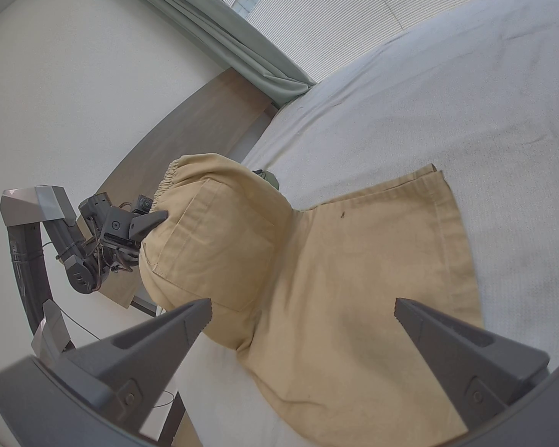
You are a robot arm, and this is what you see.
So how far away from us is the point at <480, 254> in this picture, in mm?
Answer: 108 mm
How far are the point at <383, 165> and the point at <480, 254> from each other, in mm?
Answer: 174 mm
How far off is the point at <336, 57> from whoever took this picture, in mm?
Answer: 885 mm
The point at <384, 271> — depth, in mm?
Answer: 174 mm
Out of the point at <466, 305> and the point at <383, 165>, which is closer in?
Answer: the point at <466, 305>
